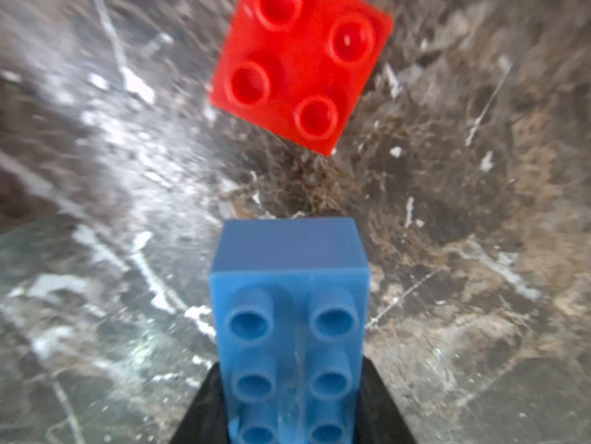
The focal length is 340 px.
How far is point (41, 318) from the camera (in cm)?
12.2
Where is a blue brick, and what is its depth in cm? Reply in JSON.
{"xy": [288, 271], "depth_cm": 6.6}
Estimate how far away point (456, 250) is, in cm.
11.8
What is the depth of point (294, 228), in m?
0.08
